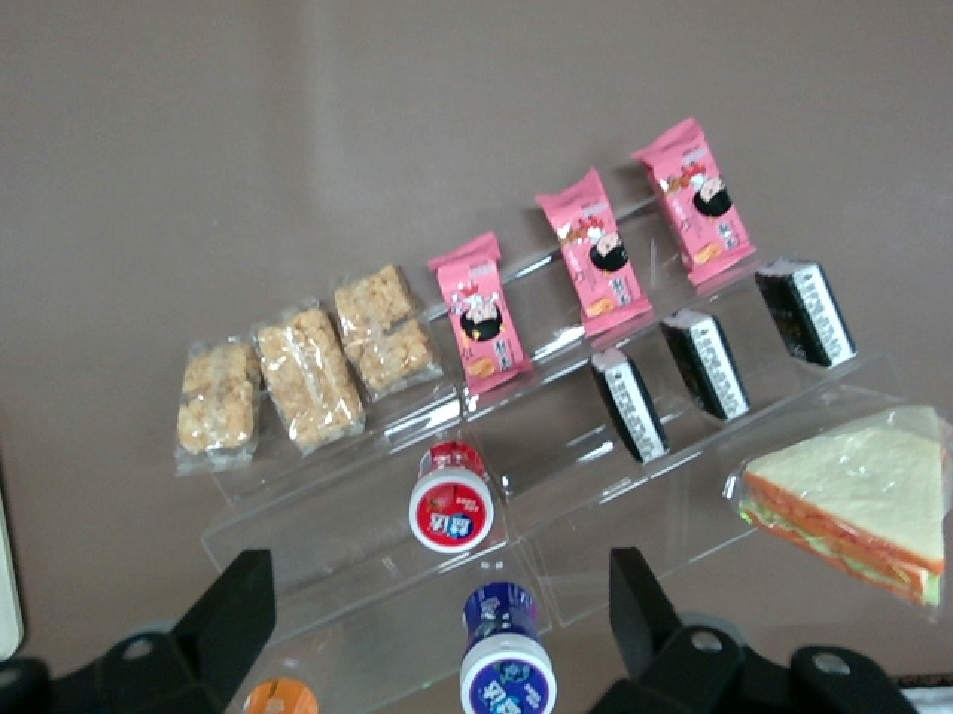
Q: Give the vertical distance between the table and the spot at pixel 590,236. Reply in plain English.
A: It's 6.5 cm up.
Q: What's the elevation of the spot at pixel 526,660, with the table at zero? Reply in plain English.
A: It's 23.0 cm up.
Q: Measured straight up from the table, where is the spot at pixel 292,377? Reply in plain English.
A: It's 4.2 cm up.
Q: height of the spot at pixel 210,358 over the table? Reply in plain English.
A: It's 2.3 cm up.
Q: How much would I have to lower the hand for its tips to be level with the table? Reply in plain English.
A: The tips are 38.1 cm up.
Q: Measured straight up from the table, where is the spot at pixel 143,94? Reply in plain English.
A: Its height is 0.0 cm.
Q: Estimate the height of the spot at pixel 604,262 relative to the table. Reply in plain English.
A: It's 6.5 cm up.
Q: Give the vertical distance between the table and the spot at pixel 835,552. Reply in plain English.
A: It's 21.0 cm up.
